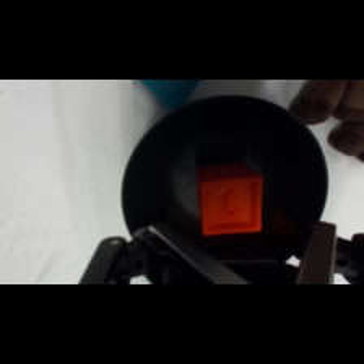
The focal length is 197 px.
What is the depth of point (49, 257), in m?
0.250
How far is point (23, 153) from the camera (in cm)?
21.1
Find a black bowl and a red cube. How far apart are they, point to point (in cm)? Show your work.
Black bowl: at (155, 163), depth ≈ 19.6 cm
Red cube: at (231, 200), depth ≈ 18.0 cm
Gap in the image plane ≈ 8.1 cm
Depth gap = 19.6 − 18.0 = 1.6 cm
Distance = √(gap in the image plane² + depth gap²) = √(8.1² + 1.6²) = 8.3 cm
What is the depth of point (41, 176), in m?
0.219
